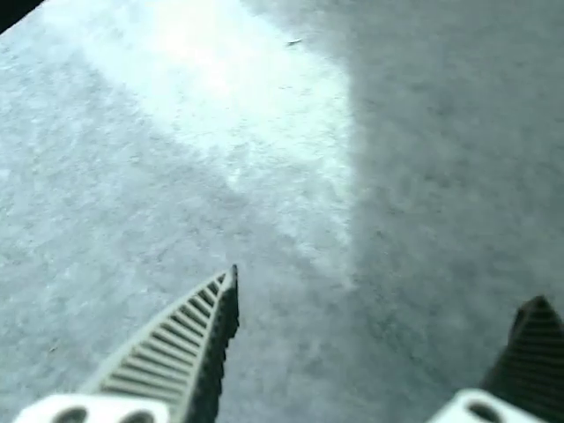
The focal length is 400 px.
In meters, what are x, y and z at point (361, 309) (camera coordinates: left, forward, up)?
(-0.046, 0.229, -0.055)

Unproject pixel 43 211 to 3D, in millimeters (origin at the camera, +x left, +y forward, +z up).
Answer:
(149, 250, 2)

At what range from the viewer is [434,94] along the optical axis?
262 millimetres

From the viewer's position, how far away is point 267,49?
27.4 cm

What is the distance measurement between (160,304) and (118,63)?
16.8 cm

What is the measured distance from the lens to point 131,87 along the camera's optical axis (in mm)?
270

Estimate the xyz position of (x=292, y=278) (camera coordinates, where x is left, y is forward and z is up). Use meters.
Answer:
(-0.006, 0.235, -0.037)

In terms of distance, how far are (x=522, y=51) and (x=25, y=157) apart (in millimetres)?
338

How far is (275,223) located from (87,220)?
117 mm

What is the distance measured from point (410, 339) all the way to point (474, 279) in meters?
0.05

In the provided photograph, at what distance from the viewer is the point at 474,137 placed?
0.25m

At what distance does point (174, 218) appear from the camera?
9.67 inches

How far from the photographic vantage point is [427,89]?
263mm

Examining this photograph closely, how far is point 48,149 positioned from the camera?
0.26 meters

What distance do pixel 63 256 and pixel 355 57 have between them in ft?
0.75

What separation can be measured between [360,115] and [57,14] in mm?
230

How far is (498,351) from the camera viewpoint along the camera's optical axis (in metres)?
0.22

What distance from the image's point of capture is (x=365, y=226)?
0.791 ft
